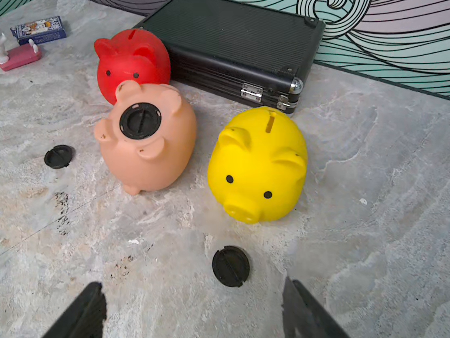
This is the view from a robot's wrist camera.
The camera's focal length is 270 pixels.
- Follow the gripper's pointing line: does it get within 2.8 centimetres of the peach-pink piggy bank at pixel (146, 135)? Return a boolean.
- False
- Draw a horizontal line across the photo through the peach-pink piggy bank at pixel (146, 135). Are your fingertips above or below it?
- Below.
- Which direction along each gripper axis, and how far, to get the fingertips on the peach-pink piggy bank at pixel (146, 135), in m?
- Left: 0.043 metres, down: 0.031 metres, forward: 0.185 metres.
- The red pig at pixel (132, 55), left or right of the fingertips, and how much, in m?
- Left: 0.073 metres.
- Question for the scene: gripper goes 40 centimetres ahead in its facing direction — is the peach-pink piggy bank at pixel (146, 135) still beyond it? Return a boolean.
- False
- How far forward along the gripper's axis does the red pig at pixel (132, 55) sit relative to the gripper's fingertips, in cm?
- 30.0 centimetres.
